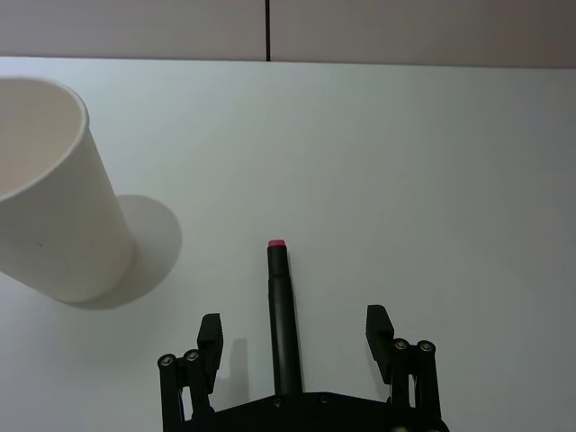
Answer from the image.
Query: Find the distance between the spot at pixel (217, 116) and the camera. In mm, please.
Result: 338 mm.
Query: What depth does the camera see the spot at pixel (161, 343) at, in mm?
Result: 219 mm.
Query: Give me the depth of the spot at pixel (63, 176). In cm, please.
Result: 14.9 cm.
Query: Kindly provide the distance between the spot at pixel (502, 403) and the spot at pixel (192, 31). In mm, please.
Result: 408 mm.
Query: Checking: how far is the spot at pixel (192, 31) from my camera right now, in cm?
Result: 36.3 cm.
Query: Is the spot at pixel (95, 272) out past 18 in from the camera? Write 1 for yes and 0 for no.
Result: 0
